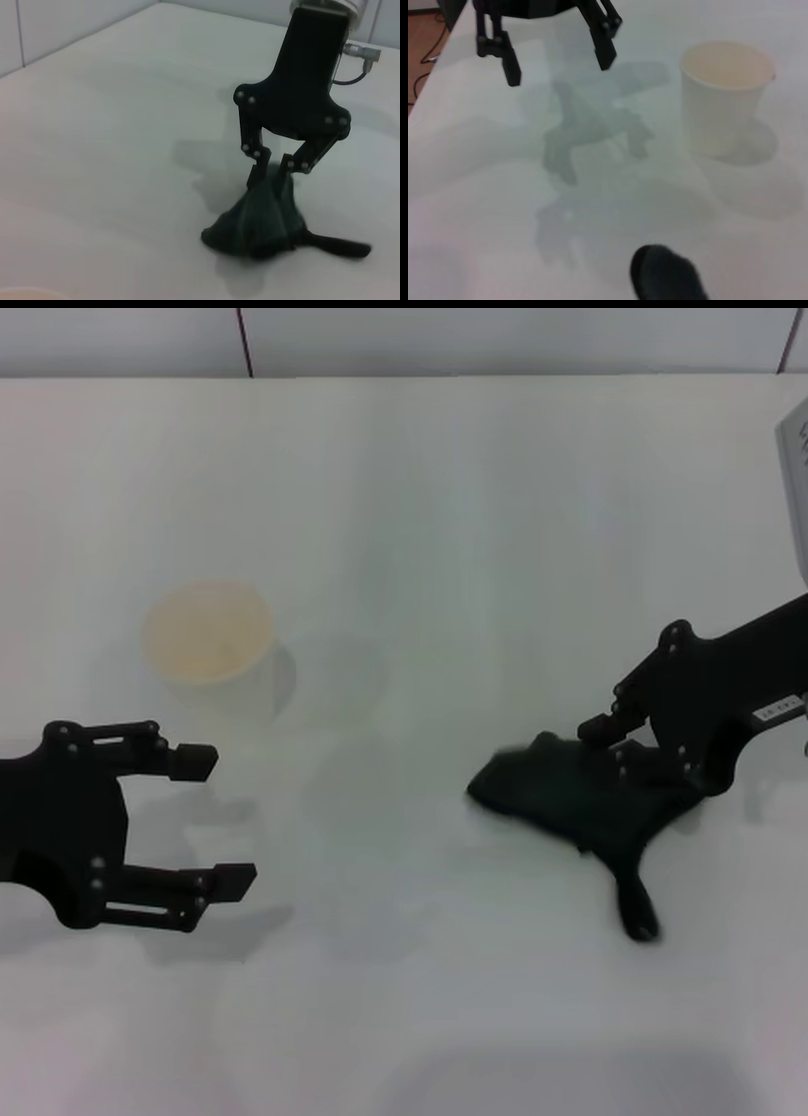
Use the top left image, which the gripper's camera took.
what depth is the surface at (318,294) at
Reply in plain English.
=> The camera is separated from the surface at (318,294) by 0.355 meters.
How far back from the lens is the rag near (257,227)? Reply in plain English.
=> The camera is separated from the rag near (257,227) by 0.375 meters.
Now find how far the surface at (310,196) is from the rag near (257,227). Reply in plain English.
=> Taking depth into account, the rag near (257,227) and the surface at (310,196) are 0.098 meters apart.
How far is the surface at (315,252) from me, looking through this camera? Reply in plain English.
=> The distance from the camera to the surface at (315,252) is 0.390 meters.
